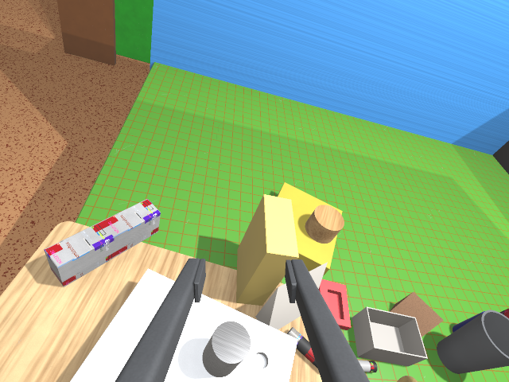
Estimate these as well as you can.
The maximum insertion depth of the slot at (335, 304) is 0.009 metres.
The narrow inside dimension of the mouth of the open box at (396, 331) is 0.054 metres.
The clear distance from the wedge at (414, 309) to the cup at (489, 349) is 0.023 metres.
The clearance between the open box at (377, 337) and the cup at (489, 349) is 0.058 metres.
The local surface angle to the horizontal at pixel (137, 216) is 0°.
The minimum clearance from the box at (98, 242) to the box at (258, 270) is 0.130 metres.
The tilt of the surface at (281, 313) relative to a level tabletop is 72°.
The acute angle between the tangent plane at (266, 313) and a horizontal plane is 90°.
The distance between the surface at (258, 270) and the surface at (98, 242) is 0.207 metres.
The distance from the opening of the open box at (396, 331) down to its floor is 0.041 metres.
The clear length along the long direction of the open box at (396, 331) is 0.081 metres.
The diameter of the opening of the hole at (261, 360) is 0.018 metres.
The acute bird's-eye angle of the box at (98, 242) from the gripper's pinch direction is 48°.
